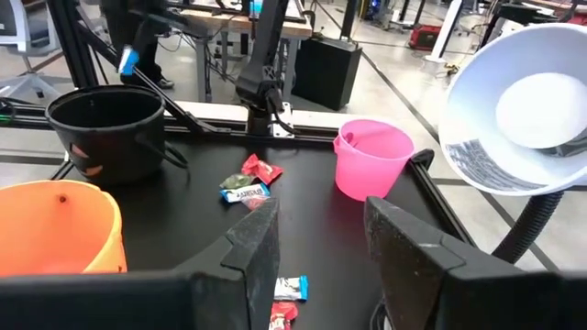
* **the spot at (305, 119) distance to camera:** 81.1 centimetres.
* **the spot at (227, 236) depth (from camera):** 7.4 centimetres.
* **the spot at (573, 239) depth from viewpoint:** 177.3 centimetres.
